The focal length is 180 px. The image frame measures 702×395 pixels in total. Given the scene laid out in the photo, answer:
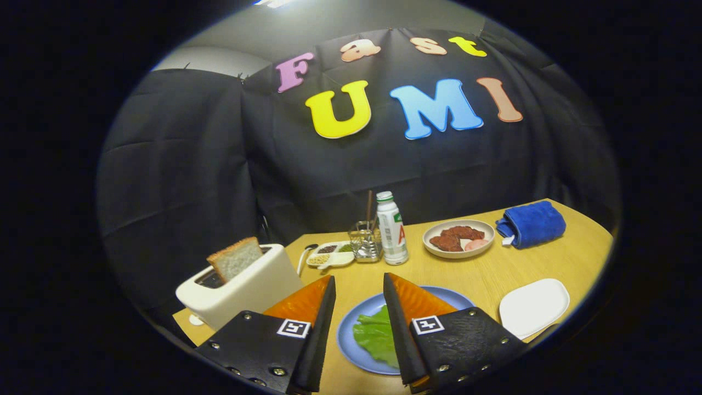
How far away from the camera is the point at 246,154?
0.941 meters

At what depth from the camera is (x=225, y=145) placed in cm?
78.9

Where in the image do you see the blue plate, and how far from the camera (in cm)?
[346, 329], 21.7 cm

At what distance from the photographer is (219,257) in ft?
0.612

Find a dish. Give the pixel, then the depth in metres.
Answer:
[458, 238], 0.439 metres

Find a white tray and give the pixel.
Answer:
(535, 307)

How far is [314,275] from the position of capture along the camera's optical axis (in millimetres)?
462

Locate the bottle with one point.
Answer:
(392, 227)

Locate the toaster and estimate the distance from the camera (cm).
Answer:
(241, 288), 16.7 cm

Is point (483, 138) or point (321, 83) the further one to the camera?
point (321, 83)

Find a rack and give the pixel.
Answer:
(366, 241)

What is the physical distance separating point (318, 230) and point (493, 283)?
2.638 feet

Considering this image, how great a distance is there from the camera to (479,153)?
0.614m

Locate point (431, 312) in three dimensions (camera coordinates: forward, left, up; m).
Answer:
(0.077, -0.043, -0.070)

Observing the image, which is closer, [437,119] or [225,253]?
[225,253]

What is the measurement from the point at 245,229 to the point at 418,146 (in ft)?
3.313

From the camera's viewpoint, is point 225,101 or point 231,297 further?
point 225,101

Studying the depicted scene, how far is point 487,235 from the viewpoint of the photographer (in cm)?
40.3

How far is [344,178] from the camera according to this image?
804mm

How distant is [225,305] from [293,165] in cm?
82.6

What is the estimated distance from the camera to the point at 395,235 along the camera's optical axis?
0.419 metres

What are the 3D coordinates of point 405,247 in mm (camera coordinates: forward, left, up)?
(434, -123, -124)

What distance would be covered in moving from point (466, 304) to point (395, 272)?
0.739 ft
